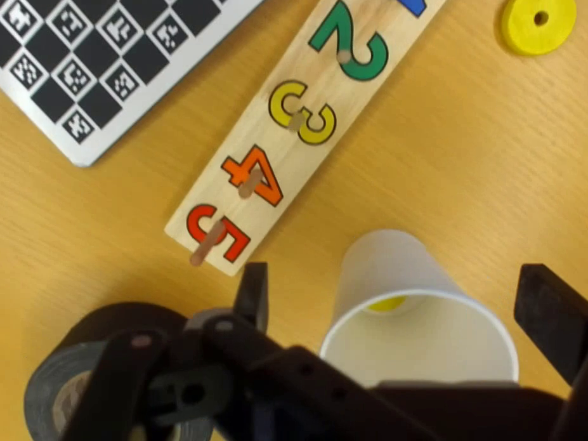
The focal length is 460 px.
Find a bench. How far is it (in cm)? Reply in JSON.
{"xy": [469, 174], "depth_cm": 28.8}
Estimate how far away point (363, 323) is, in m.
0.299
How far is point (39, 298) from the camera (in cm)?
32.8
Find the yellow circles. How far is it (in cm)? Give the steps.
Position in the image: (541, 34)
Opposite edges: (500, 20), (575, 20)
Span in the image = 575 − 500 = 75 px
Real span ≈ 3.9 cm
Depth = focal length × real span ÷ span in the image = 460 × 3.9 ÷ 75 = 23.9 cm
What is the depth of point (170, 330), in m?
0.306
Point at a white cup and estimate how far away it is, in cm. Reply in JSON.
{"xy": [387, 263], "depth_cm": 23.2}
